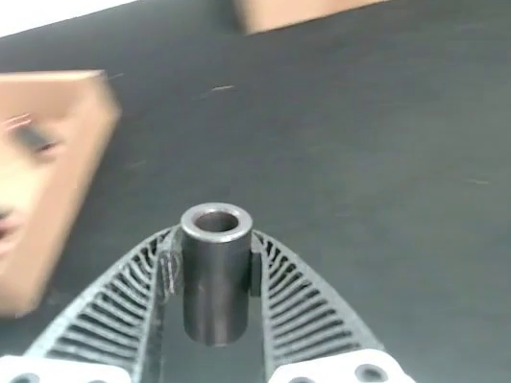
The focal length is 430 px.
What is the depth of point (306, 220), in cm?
26.7
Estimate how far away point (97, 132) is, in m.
0.343
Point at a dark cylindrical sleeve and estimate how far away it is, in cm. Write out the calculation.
Pixel: (214, 277)
Edges: (216, 203), (216, 346)
Size in the image = 346 - 203 = 143 px
True size ~ 4.2 cm
Distance = focal length * true size / size in the image = 430 * 4.2 / 143 = 12.6 cm
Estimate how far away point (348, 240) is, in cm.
25.4
